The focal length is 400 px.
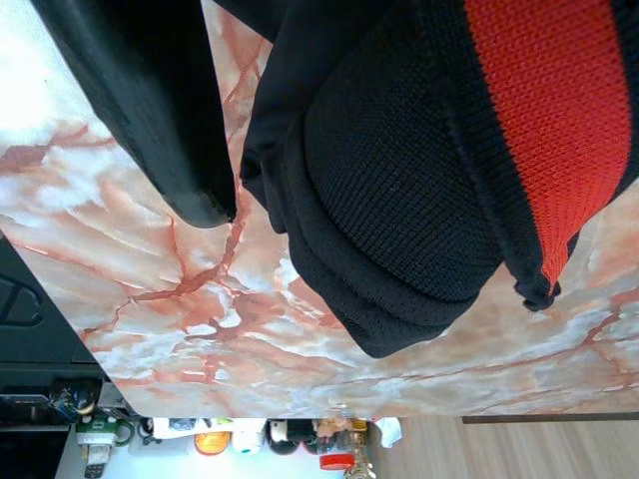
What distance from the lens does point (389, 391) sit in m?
0.519

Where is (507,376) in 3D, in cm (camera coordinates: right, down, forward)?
(23.0, 16.0, 49.0)

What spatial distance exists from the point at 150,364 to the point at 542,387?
0.496 meters

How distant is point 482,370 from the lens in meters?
0.469

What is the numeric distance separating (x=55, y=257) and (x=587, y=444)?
1.038 meters

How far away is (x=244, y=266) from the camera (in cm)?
26.2

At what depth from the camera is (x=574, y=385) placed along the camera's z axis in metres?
0.536

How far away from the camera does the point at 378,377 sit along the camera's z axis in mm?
471

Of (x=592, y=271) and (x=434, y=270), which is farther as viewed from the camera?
(x=592, y=271)

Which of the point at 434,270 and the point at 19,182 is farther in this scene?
the point at 19,182

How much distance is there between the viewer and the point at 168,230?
228mm

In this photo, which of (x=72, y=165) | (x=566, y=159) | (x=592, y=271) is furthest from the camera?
(x=592, y=271)

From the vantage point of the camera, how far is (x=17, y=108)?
0.536 ft

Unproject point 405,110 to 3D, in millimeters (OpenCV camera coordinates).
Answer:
(13, -21, 61)

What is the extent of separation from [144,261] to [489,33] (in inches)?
9.59

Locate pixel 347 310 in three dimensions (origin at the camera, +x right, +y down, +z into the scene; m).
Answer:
(0.006, 0.014, 0.089)

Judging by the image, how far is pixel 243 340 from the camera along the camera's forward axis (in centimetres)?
35.6

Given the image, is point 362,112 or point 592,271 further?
point 592,271

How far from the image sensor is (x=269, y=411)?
1.868ft

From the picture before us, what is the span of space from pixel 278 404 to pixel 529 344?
323mm

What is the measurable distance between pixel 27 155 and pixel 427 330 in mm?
194

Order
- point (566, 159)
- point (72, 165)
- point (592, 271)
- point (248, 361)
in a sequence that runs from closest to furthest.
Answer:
point (566, 159)
point (72, 165)
point (592, 271)
point (248, 361)
